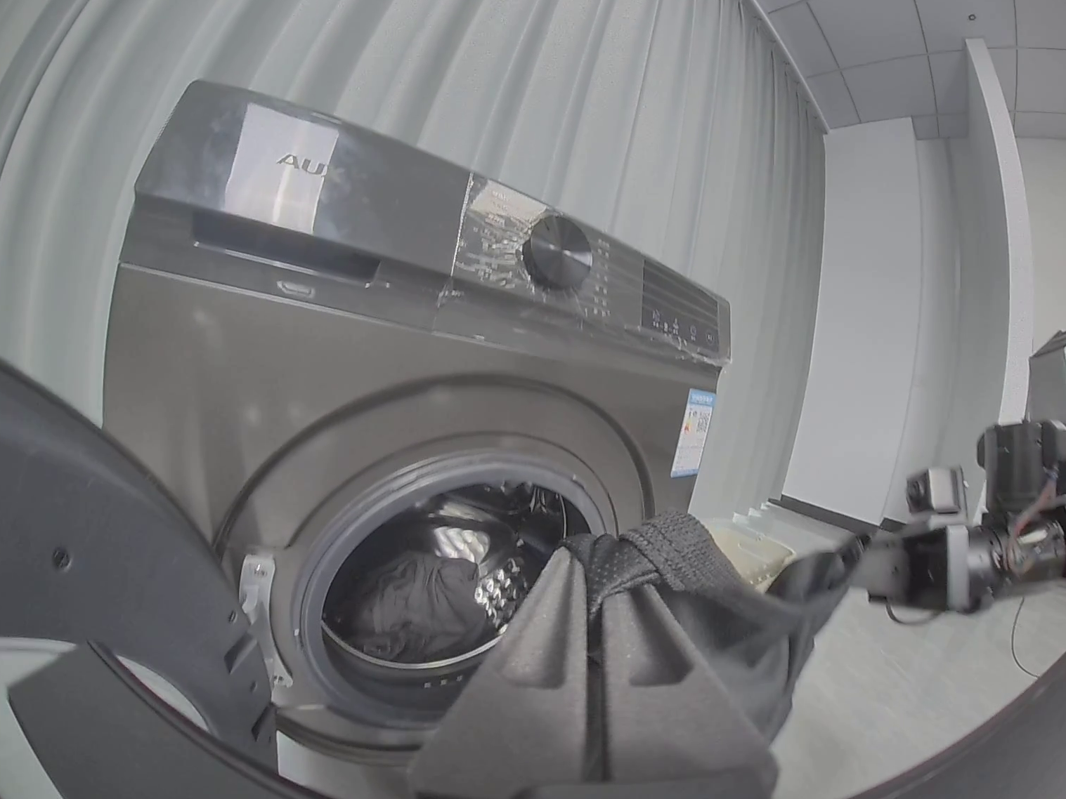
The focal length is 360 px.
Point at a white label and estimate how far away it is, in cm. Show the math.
Pixel: (700, 402)
Edge pixels: (684, 476), (703, 391)
Size in pixels = √((703 - 684)² + (476 - 391)²) = 87 px
Real size ≈ 11.7 cm
Depth = focal length · real size / size in pixels = 360 · 11.7 / 87 = 48.4 cm
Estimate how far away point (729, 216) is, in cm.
145.4
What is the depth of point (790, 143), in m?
1.899
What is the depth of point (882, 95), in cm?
187.8
